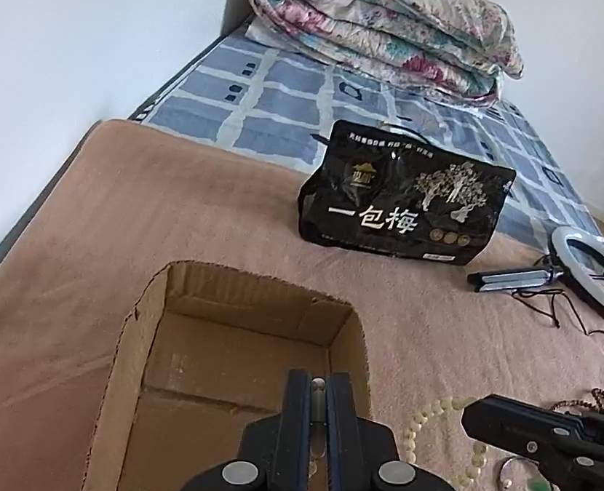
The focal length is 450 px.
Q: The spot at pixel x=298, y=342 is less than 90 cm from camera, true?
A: yes
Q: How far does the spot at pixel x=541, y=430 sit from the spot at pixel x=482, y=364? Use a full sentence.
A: The 3D distance between the spot at pixel x=482, y=364 and the spot at pixel x=541, y=430 comes to 31.9 cm.
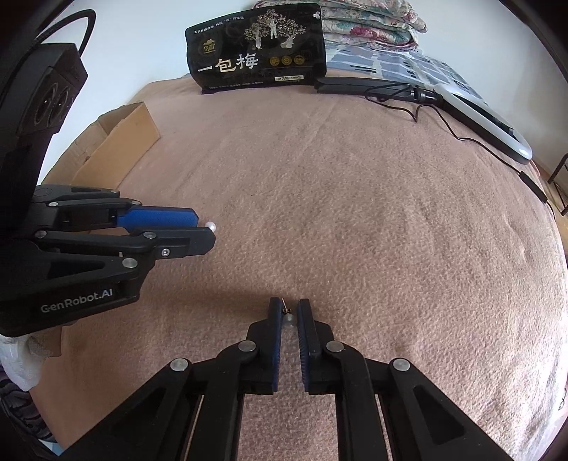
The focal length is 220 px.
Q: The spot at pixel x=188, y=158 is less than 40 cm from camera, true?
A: yes
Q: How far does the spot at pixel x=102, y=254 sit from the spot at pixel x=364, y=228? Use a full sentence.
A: The 3D distance between the spot at pixel x=364, y=228 and the spot at pixel x=102, y=254 comes to 15.6 cm.
